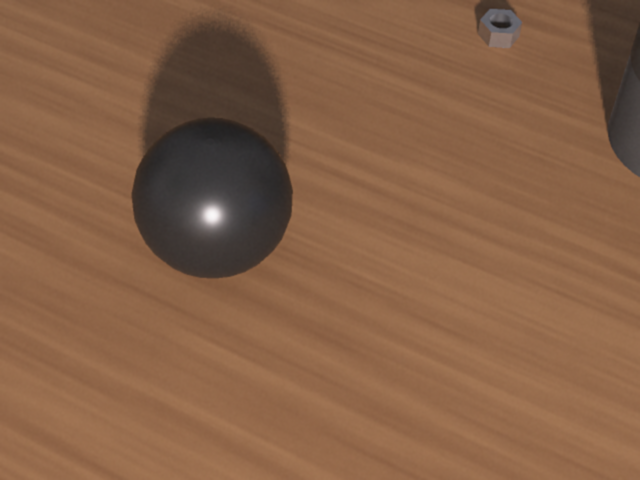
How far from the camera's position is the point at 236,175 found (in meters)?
0.387

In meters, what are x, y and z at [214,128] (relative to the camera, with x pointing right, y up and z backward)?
(-0.036, 0.038, -0.396)

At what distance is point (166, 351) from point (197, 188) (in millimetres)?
61

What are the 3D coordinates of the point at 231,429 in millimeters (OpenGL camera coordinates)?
(-29, -63, -385)

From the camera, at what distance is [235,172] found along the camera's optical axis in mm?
387

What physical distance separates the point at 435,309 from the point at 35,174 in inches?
6.48

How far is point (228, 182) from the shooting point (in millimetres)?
385

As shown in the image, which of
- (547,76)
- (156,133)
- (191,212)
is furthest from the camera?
(547,76)

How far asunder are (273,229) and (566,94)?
16.6 centimetres

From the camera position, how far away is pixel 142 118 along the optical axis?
47.7cm

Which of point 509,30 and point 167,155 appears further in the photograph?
point 509,30

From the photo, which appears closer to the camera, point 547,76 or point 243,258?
point 243,258

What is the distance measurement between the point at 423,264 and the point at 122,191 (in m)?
0.120

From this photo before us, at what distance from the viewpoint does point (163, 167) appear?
390 mm

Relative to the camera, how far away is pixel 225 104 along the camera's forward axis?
484 millimetres

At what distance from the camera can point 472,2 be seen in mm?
533

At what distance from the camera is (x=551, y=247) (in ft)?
1.446
